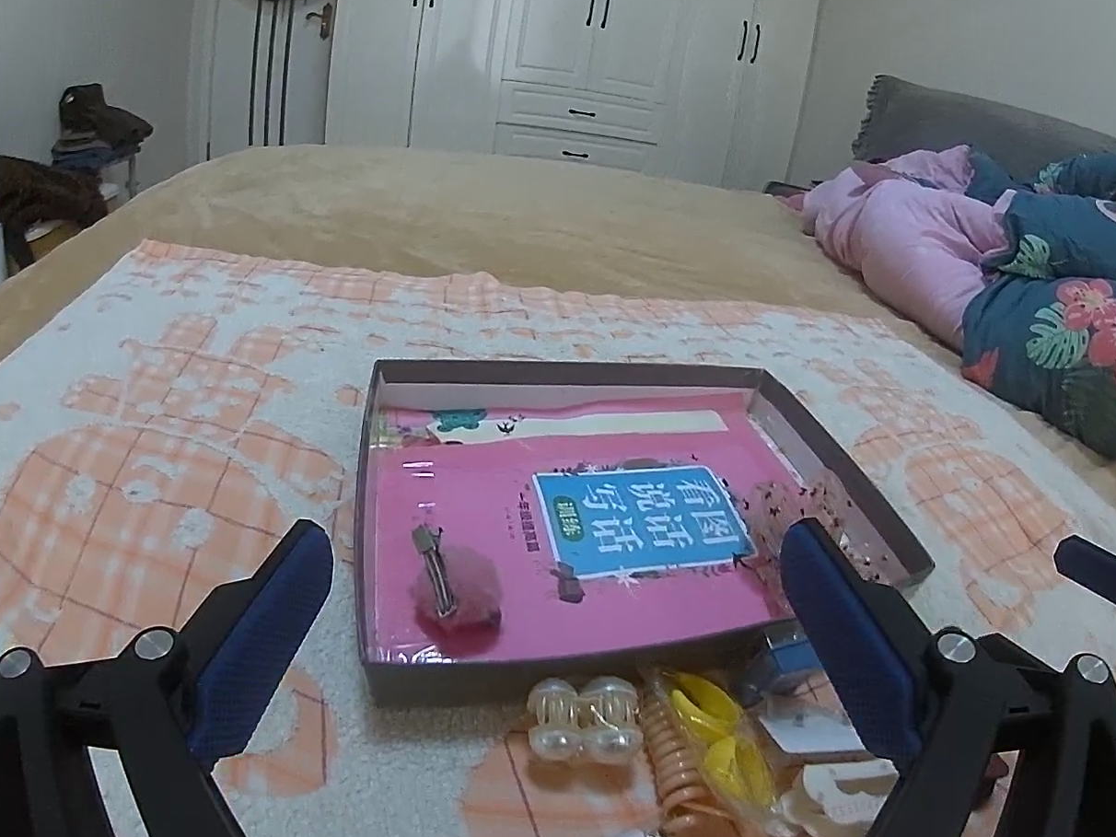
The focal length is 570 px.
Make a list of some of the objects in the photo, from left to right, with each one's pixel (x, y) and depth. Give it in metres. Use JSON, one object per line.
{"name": "pink pompom hair clip", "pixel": [456, 588], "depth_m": 0.228}
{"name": "yellow hair clip", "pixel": [705, 710], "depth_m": 0.202}
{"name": "gray open box", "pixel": [797, 436], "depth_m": 0.396}

